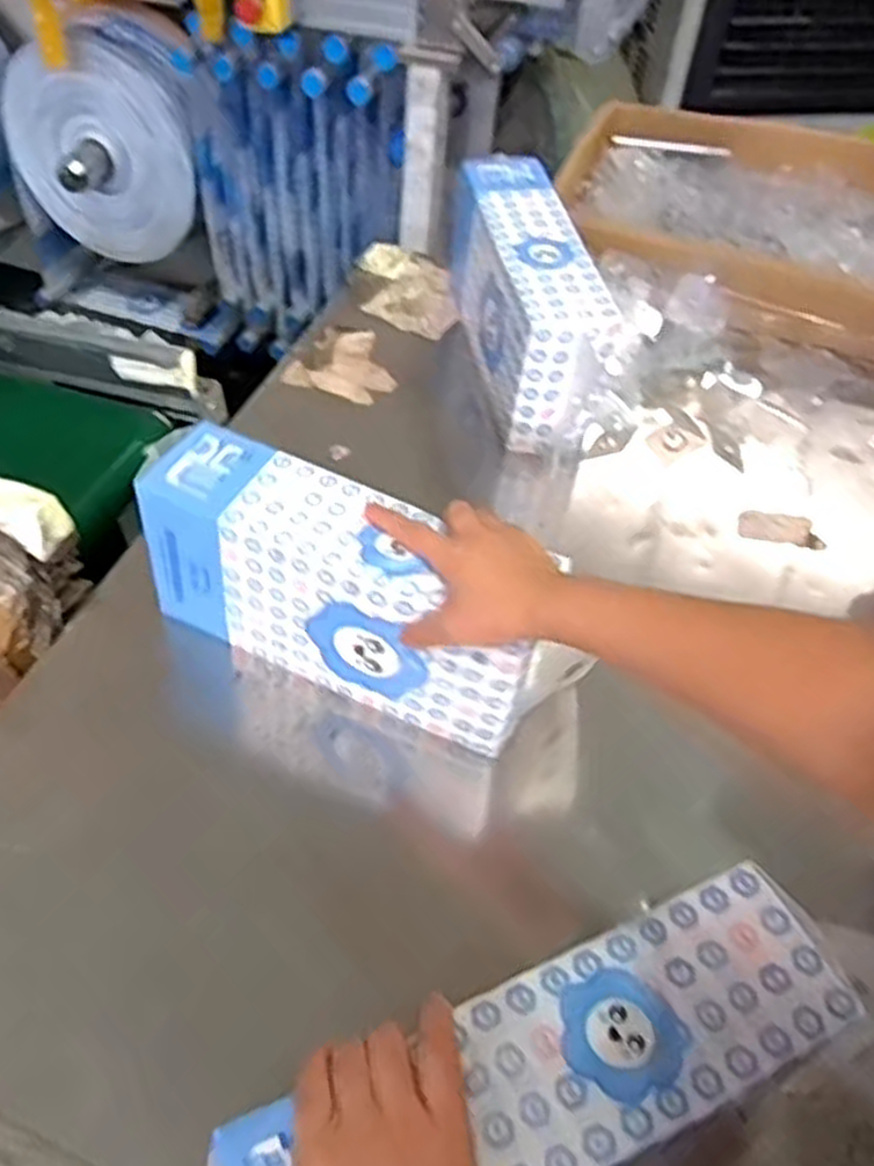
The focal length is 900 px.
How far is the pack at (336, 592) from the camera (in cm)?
71.3
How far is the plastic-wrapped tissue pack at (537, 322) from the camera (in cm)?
98.3
